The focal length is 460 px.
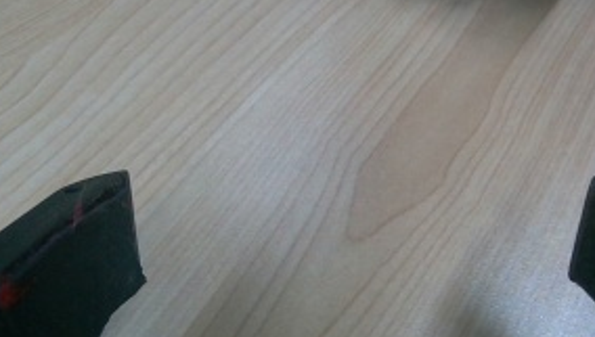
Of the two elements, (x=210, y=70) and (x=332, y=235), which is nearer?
(x=332, y=235)

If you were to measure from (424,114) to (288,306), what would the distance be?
0.244 feet

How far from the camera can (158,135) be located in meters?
0.143

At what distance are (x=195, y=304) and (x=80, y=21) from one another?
12.1 centimetres

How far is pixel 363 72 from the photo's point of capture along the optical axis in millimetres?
154

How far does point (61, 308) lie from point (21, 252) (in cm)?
1.1

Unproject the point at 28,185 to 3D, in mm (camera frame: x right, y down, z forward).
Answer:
(-79, 5, 135)

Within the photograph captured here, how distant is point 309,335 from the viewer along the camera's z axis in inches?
4.29

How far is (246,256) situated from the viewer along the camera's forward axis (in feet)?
0.395

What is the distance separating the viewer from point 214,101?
0.491ft

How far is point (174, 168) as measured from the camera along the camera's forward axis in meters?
0.136

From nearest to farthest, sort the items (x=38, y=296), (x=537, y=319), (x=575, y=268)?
(x=38, y=296)
(x=575, y=268)
(x=537, y=319)

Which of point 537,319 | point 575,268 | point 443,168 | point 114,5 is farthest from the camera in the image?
point 114,5

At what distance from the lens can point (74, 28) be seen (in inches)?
6.72

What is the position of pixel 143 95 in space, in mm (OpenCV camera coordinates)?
(-51, -24, 152)

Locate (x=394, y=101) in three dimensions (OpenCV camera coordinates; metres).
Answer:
(0.032, -0.022, 0.147)

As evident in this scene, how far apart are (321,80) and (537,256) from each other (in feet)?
0.277

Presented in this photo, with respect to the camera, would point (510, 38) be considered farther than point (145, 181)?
Yes

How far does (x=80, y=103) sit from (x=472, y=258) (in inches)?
5.11

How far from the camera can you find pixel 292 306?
0.113 meters

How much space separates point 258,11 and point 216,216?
86 millimetres

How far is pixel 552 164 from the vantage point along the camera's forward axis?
0.435ft

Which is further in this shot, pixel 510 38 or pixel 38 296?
pixel 510 38
